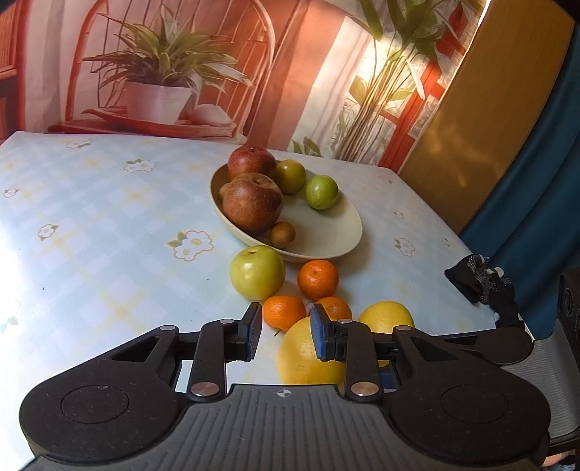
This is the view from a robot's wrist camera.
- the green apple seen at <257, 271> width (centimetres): 4.7
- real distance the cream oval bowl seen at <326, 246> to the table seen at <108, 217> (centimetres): 25.2
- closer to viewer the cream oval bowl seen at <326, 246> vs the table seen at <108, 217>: table
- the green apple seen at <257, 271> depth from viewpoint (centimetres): 21.4
